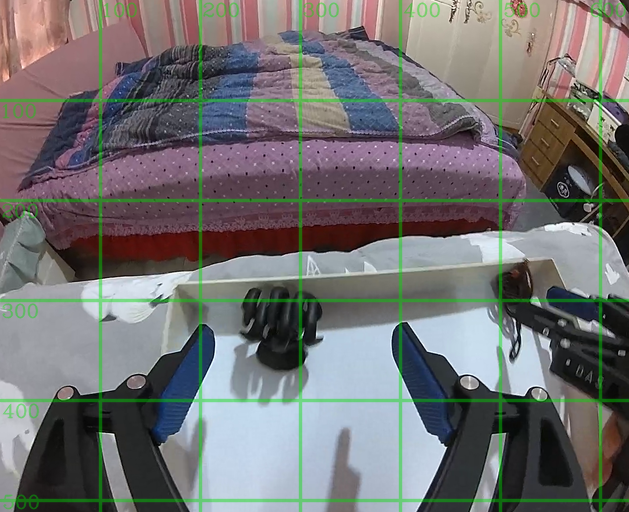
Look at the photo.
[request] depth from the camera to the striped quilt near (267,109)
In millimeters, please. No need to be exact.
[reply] 793 millimetres
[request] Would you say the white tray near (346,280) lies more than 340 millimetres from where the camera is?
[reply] no
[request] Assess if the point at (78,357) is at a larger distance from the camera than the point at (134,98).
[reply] no
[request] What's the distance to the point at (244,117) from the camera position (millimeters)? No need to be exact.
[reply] 762 millimetres
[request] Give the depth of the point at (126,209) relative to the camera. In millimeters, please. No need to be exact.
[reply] 743 millimetres
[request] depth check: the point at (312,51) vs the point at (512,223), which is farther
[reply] the point at (312,51)
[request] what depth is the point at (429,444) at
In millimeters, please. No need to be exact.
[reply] 136 millimetres
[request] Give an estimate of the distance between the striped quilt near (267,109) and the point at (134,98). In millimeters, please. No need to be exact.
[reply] 746 millimetres
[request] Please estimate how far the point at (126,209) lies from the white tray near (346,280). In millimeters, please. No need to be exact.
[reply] 881 millimetres
